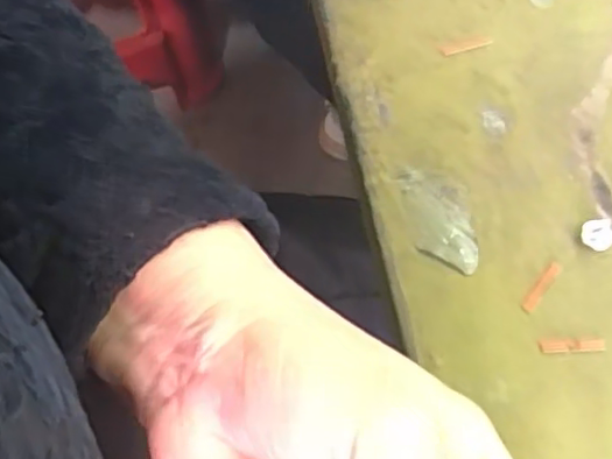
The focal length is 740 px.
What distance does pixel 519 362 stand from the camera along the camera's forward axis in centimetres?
25.4

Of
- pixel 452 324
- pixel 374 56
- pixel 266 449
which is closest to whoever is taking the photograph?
pixel 266 449

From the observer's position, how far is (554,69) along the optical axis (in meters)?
0.299

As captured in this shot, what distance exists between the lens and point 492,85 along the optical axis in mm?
297

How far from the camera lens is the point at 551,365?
25.3cm

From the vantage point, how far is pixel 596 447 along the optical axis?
0.241m

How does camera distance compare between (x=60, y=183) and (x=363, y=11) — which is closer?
(x=60, y=183)

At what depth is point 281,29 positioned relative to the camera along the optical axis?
2.738ft

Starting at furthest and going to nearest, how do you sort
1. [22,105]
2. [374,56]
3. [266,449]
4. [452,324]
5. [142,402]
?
1. [374,56]
2. [452,324]
3. [22,105]
4. [142,402]
5. [266,449]

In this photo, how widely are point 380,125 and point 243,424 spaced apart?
0.147 metres

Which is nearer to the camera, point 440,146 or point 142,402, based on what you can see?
point 142,402

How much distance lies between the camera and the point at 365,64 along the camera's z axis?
0.299 meters

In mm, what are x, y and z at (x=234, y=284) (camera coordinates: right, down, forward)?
(-19, 15, 201)

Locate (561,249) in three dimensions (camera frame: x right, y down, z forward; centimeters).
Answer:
(9.4, 0.7, 26.8)

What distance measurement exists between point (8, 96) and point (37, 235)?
0.155ft

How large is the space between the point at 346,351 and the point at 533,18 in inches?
7.56

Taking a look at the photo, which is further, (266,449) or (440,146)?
(440,146)

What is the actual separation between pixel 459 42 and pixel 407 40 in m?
0.022

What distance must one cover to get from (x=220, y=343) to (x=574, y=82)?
0.191 metres

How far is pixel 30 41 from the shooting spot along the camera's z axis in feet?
0.799

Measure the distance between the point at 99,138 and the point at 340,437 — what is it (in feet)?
0.381

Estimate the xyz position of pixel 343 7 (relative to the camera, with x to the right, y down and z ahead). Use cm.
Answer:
(1.6, -9.3, 30.9)

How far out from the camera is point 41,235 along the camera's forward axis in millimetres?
215
